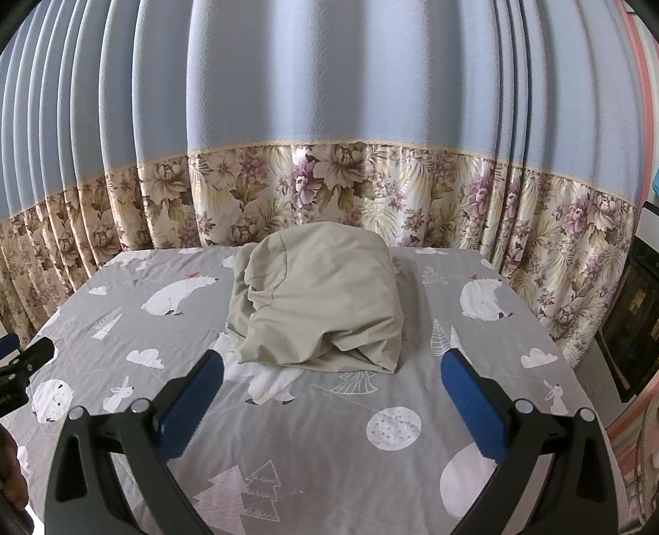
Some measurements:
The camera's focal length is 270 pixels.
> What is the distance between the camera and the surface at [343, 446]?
222 mm.
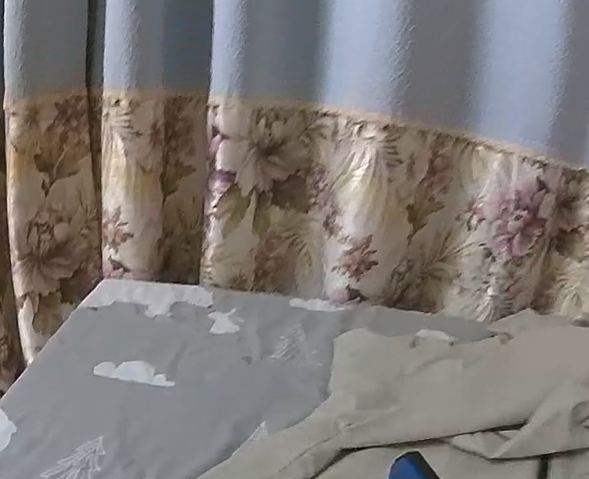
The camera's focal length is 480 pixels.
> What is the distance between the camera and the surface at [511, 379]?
427 mm.
